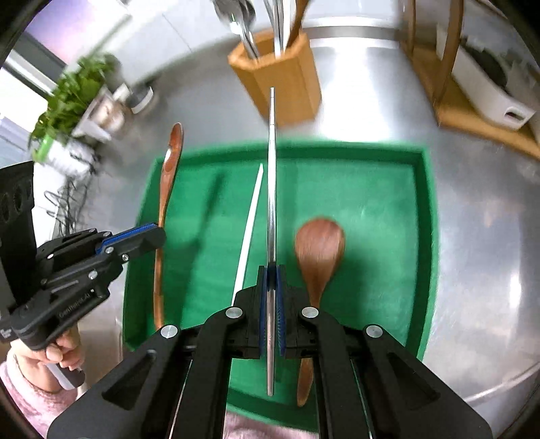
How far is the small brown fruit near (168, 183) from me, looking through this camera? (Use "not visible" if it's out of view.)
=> not visible
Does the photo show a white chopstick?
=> Yes.
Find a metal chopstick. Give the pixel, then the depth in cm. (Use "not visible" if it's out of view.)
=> (272, 169), 13.5 cm
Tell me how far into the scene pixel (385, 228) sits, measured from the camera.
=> 16.6 cm.
